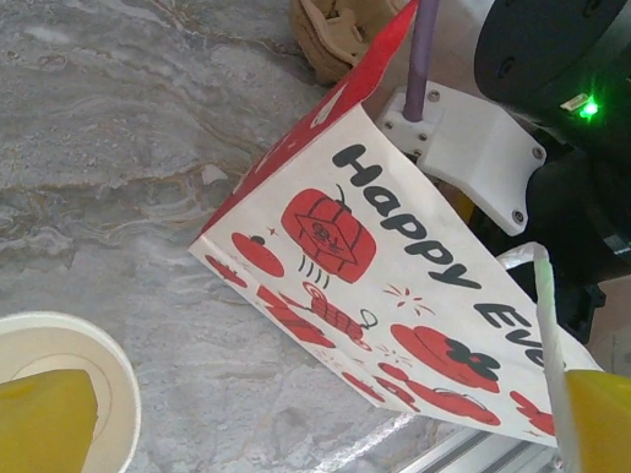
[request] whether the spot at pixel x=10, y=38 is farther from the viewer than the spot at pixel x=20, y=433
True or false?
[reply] true
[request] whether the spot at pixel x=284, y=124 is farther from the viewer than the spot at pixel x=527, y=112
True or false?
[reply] true
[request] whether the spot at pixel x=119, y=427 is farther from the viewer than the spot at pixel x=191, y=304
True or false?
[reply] false
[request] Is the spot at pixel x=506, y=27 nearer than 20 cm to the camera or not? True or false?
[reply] true
